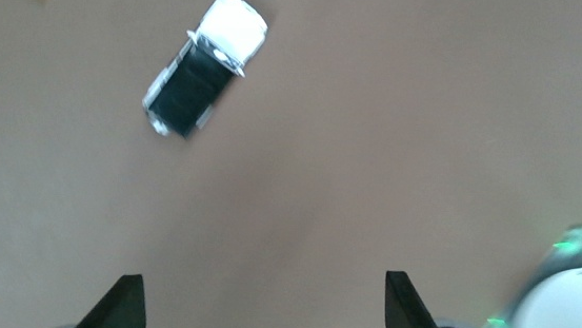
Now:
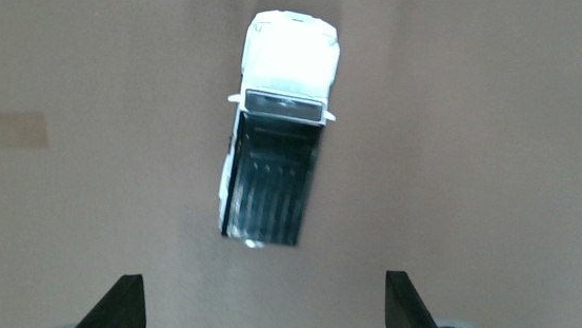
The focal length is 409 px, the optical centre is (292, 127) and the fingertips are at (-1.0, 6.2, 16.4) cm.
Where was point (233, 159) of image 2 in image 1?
[173, 70]
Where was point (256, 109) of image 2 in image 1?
[201, 46]
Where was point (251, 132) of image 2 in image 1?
[191, 57]
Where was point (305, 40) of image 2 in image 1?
[247, 21]
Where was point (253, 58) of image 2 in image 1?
[211, 17]
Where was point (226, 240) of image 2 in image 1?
[143, 118]
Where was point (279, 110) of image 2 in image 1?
[214, 54]
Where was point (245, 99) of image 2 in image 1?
[197, 38]
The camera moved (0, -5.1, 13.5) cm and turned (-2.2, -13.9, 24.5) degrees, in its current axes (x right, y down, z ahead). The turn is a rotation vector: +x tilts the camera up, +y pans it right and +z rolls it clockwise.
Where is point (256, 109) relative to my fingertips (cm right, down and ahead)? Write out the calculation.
Match in image 1: (201, 46)
Lens distortion: small
Without the rotation = (201, 46) rotated by (2.2, 13.9, -24.5) degrees = (271, 56)
Shift in y = 56 − 109 = -53 px
Pixels from centre = 56 − 127 = -71 px
Depth = (focal length × move down − pixels from centre × move ahead) / shift = (409 × (-5.1) − (-71) × 13.5) / (-53) = (-2085.9 − (-958.5)) / (-53) = -1127.4 / (-53) = 21.3 cm
Right of the camera = (x − centre x) × depth / focal length = (256 − 292) × 21.3 / 409 = -1.9 cm
Down from the camera = (y − centre y) × depth / focal length = (109 − 127) × 21.3 / 409 = -0.9 cm
Offset = (right, down, depth) − fingertips = (-1.9, -0.9, 21.3) − (-1.0, 6.2, 16.4) = (-0.9, -7.1, 4.9) cm
Would closing now pinch that exact spot? no
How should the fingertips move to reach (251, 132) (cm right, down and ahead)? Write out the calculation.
Match in image 1: (191, 57)
Lens distortion: small
Without the rotation = (191, 57) rotated by (2.2, 13.9, -24.5) degrees = (267, 70)
Shift in y = 70 − 132 = -62 px
Pixels from centre = 70 − 127 = -57 px
Depth = (focal length × move down − pixels from centre × move ahead) / shift = (409 × (-5.1) − (-57) × 13.5) / (-62) = (-2085.9 − (-769.5)) / (-62) = -1316.4 / (-62) = 21.2 cm
Right of the camera = (x − centre x) × depth / focal length = (251 − 292) × 21.2 / 409 = -2.1 cm
Down from the camera = (y − centre y) × depth / focal length = (132 − 127) × 21.2 / 409 = 0.3 cm
Offset = (right, down, depth) − fingertips = (-2.1, 0.3, 21.2) − (-1.0, 6.2, 16.4) = (-1.1, -5.9, 4.8) cm
Would closing now pinch that exact spot? no
